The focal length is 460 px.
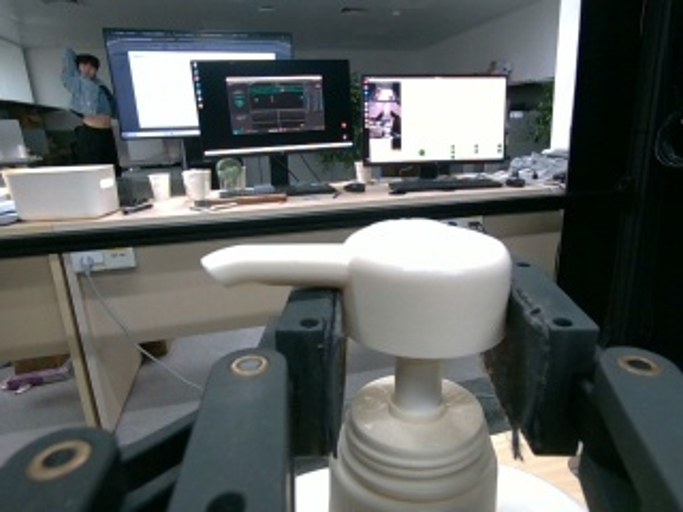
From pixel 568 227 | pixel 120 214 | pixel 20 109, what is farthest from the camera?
pixel 20 109

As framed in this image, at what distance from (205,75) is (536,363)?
182.1 centimetres

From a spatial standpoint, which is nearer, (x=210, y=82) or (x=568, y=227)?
(x=568, y=227)

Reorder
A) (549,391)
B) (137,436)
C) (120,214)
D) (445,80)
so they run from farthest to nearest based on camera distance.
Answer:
(445,80) > (137,436) > (120,214) > (549,391)

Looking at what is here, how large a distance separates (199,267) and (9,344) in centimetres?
59.4

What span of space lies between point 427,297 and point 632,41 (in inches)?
55.77

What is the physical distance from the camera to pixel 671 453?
5.1 cm

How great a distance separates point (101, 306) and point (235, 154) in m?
0.712

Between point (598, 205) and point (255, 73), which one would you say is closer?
point (598, 205)

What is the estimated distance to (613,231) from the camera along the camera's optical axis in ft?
4.277

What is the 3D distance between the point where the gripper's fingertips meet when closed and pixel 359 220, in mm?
1001

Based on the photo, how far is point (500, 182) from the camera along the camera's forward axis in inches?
68.56

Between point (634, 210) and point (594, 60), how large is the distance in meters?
0.424

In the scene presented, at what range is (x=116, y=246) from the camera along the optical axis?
3.196 ft

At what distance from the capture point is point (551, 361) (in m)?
0.074

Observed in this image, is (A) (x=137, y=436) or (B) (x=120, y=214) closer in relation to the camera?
(B) (x=120, y=214)

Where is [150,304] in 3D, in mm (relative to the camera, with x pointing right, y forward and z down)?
(-599, 1502, 152)

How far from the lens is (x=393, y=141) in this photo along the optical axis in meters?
1.795

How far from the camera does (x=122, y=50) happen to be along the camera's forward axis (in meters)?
3.651

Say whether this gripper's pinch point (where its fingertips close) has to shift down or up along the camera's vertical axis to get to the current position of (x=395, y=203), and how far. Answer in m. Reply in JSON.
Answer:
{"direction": "up", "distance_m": 0.142}

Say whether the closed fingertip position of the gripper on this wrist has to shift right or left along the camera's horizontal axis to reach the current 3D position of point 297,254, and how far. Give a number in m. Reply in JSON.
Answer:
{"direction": "left", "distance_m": 0.028}

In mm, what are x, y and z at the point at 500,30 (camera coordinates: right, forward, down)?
(1905, 5377, -2699)

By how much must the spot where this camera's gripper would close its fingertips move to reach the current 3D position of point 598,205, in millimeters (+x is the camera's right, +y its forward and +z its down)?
(703, 1133, -148)

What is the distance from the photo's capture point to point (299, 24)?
556.9 centimetres

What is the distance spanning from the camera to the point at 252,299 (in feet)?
5.114

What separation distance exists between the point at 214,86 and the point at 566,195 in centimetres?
126.0

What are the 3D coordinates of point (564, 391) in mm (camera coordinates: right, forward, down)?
(38, 75, 23)
